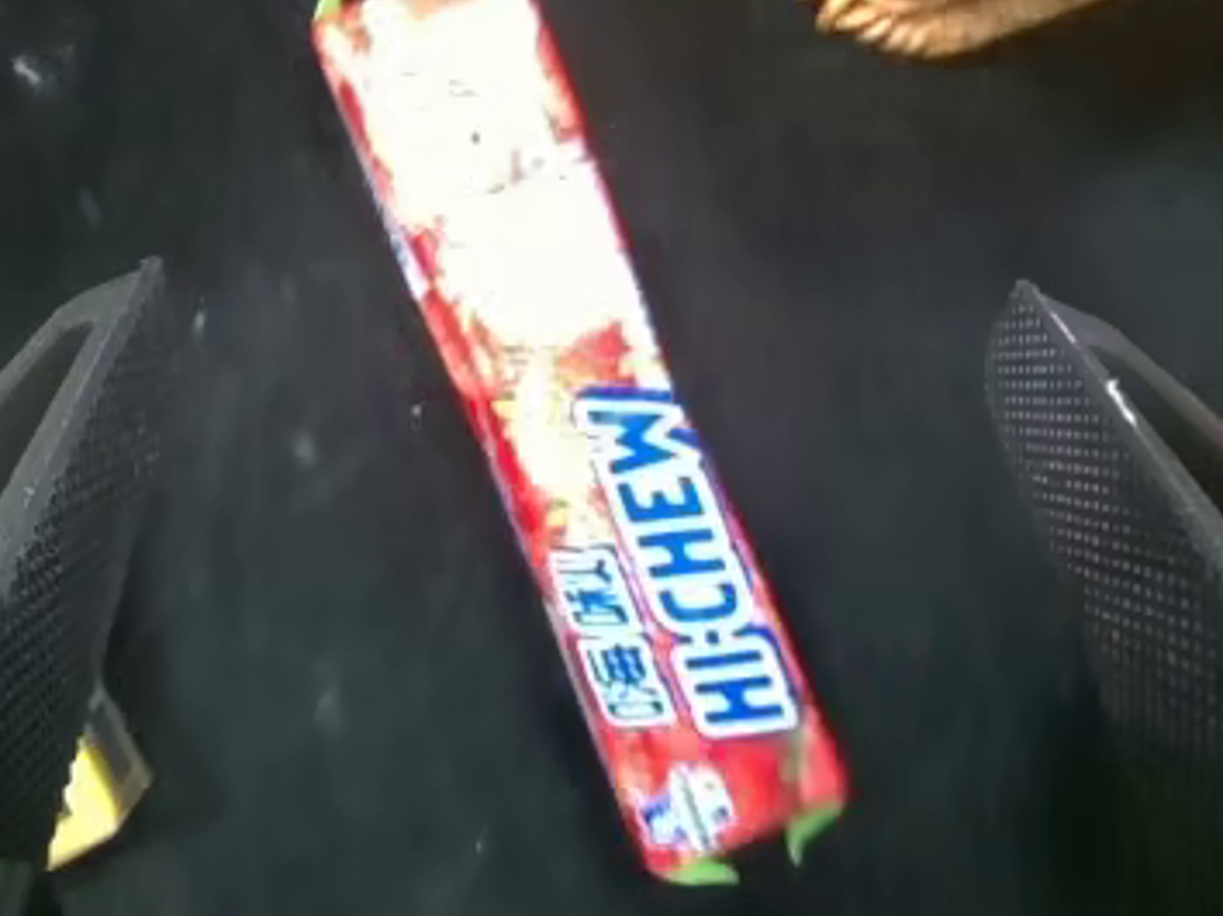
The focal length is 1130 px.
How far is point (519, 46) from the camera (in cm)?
14.6
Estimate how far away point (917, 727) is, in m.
0.164
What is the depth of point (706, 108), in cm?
16.5
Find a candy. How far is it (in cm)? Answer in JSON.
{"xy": [557, 413], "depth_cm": 14.3}
